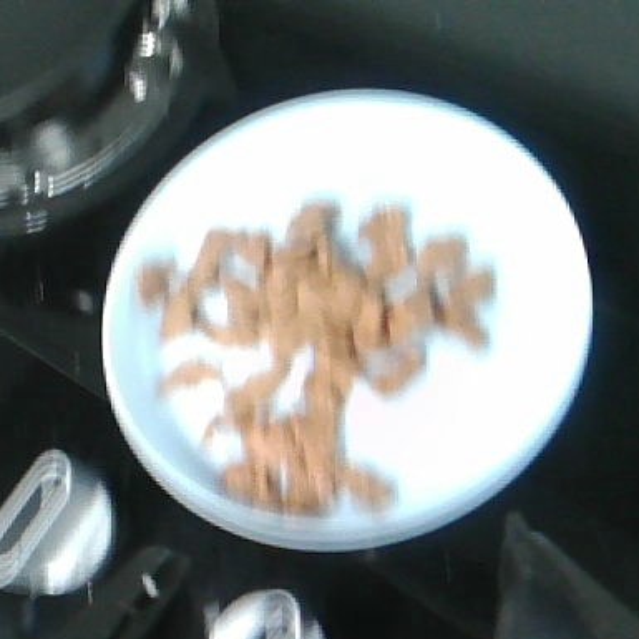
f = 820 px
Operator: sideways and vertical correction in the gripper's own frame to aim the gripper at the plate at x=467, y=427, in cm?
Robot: 4.7 cm to the right, then 5.0 cm down
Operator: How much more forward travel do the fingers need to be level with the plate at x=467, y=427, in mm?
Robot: ~175 mm
